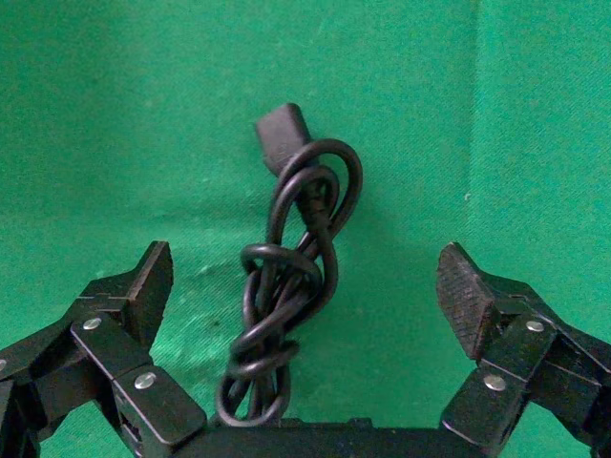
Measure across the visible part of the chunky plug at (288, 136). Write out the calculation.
True span ≈ 2.3 cm
Opposite edges: (261, 148), (307, 129)
Span in the image = √((307 - 261)² + (148 - 129)²) = 50 px
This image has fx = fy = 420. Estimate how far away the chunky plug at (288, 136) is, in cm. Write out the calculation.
Distance from the camera = focal length × true span / span in the image = 420 × 2.3 / 50 = 19.3 cm
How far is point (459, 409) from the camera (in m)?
0.078
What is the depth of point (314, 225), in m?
0.188
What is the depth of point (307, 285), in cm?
19.2
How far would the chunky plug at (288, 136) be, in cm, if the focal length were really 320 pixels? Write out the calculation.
Distance from the camera = focal length × true span / span in the image = 320 × 2.3 / 50 = 14.7 cm
